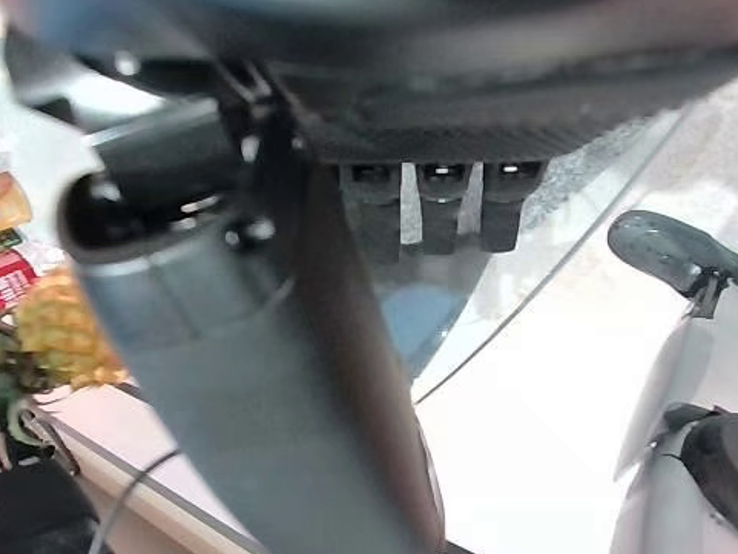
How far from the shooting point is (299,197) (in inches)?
2.17

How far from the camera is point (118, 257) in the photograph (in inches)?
1.82

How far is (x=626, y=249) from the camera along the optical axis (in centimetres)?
57.7

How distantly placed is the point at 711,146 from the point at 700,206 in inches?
2.76

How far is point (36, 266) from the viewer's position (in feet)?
1.604

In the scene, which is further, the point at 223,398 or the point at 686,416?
the point at 686,416

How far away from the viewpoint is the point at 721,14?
4.3 cm

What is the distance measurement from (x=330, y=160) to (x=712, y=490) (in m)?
0.279

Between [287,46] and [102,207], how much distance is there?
0.027 m

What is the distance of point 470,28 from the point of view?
0.143 ft

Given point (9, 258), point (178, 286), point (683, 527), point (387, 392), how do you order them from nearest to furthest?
point (178, 286)
point (387, 392)
point (683, 527)
point (9, 258)

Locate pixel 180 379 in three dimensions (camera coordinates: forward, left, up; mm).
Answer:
(53, 21, -12)

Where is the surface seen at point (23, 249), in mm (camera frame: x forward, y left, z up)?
(482, 341, 27)

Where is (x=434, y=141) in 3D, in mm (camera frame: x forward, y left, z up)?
(69, -10, 20)

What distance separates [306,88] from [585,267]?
0.645 m

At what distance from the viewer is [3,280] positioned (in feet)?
1.561

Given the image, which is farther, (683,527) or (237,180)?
(683,527)

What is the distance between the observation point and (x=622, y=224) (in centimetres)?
57.7

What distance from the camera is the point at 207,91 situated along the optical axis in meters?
0.052

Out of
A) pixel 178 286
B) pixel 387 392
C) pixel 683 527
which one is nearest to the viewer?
pixel 178 286

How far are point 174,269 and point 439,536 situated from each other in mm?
74

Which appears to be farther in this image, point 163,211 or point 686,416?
point 686,416

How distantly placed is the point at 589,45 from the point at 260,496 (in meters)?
0.067
